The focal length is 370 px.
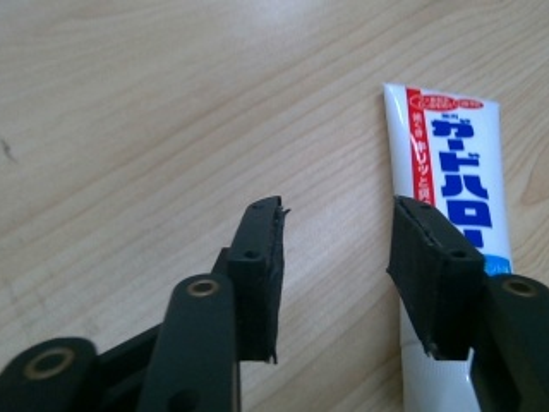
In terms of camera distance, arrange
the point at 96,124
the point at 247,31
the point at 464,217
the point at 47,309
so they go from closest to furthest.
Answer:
the point at 464,217 → the point at 47,309 → the point at 96,124 → the point at 247,31

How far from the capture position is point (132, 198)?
17.5cm

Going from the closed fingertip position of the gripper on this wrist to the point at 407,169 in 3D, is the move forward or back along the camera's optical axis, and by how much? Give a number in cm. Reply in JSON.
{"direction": "forward", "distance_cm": 3.8}

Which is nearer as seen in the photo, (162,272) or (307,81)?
(162,272)

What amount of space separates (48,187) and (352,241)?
142 millimetres

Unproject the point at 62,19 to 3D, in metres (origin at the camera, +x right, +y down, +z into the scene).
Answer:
(-0.121, -0.107, 0.221)

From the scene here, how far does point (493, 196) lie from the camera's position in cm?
14.1

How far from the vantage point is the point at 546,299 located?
0.06m

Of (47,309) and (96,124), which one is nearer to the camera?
(47,309)

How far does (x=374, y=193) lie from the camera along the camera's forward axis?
17.2cm

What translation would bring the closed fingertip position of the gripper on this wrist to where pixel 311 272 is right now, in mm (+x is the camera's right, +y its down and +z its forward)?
(-1, 21, 46)

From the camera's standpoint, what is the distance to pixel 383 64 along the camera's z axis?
20.2 centimetres

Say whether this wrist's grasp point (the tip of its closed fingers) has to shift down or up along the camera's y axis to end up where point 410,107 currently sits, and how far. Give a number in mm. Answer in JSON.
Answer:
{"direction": "up", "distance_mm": 54}

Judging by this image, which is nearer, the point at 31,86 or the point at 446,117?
the point at 446,117

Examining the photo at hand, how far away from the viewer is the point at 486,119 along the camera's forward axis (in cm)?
17.0

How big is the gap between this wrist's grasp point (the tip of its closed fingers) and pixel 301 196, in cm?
6.1

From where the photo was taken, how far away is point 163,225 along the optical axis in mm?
169

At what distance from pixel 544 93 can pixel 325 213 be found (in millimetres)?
141

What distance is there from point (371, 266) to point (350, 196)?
0.112ft

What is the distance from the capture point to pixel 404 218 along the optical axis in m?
0.09

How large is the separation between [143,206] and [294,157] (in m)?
0.07

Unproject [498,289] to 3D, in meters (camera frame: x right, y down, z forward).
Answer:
(0.042, 0.016, 0.067)

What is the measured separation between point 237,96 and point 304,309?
0.370ft

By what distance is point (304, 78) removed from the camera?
0.655 ft

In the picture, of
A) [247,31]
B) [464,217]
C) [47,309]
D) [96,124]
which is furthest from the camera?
[247,31]

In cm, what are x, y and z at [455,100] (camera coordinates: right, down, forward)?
(8.9, -5.2, 17.7)

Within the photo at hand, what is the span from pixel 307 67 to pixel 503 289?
16.5cm
